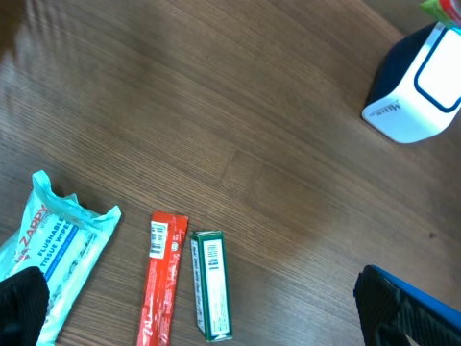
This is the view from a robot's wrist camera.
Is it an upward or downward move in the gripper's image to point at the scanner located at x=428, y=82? Up.
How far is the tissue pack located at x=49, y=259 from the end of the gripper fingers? 18.9 cm.
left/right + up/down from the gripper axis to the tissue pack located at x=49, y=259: 11.8 cm left, 9.3 cm down.
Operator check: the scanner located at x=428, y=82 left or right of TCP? Right.
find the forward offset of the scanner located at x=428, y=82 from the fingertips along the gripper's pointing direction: 29.1 cm.
